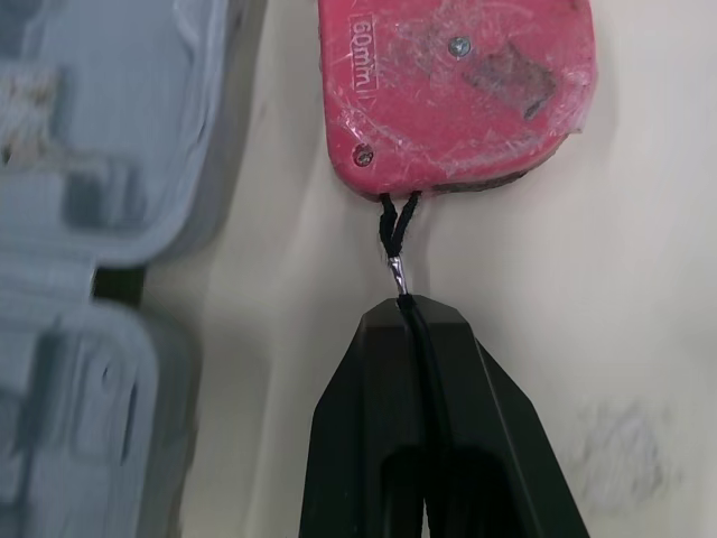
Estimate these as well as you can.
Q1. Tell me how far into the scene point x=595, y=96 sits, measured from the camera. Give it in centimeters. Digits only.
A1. 10

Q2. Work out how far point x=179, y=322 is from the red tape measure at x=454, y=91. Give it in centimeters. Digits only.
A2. 8

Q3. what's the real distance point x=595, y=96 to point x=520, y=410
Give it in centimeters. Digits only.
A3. 7

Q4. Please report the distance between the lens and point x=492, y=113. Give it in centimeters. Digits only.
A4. 9

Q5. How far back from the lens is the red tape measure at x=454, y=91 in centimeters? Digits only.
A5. 9

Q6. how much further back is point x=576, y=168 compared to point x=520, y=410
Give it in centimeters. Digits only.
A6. 3

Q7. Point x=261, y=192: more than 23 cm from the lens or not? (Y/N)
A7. N

